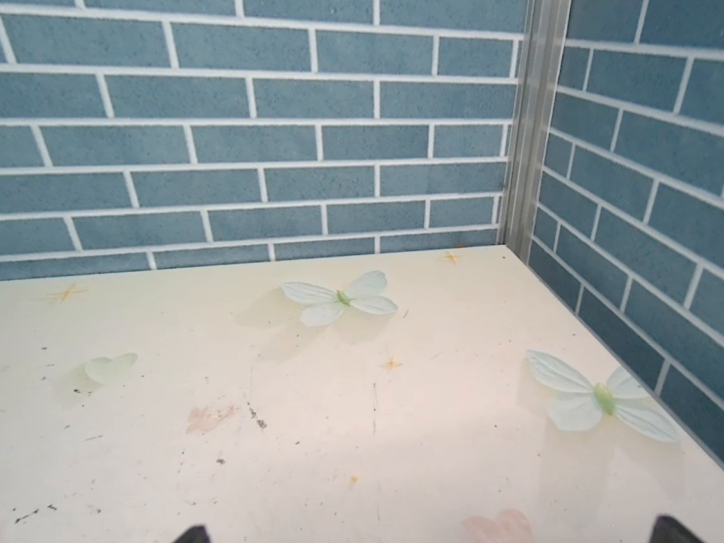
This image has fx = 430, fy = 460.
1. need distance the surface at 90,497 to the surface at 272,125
~33.3 centimetres
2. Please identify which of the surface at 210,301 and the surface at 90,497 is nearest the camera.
I'd say the surface at 90,497.
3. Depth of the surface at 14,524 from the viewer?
24.5 centimetres.
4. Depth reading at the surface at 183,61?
Depth: 43.4 centimetres.
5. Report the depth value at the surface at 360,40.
43.4 centimetres, roughly.
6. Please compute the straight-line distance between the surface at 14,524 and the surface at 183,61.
About 35.7 centimetres, straight-line.
